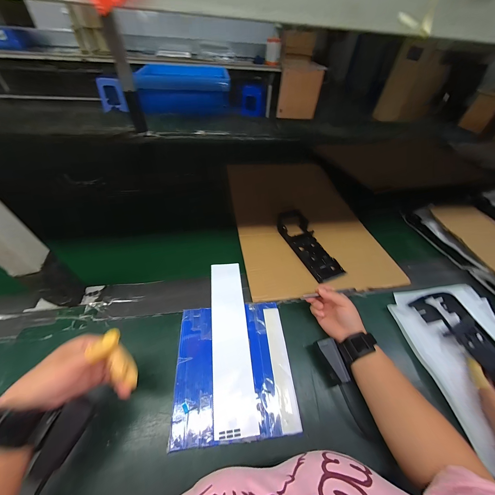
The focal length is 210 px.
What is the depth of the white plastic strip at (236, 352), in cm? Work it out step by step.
Endpoints: (224, 264), (237, 440)
Physical span ≈ 33.7 cm
Apparent span = √((237 − 224)² + (440 − 264)²) = 176 px
Distance from the camera = focal length × physical span ÷ apparent span = 210 × 33.7 ÷ 176 = 40.2 cm
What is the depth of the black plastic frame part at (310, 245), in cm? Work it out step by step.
Endpoints: (282, 212), (331, 279)
Physical span ≈ 21.9 cm
Apparent span = √((331 − 282)² + (279 − 212)²) = 83 px
Distance from the camera = focal length × physical span ÷ apparent span = 210 × 21.9 ÷ 83 = 55.4 cm
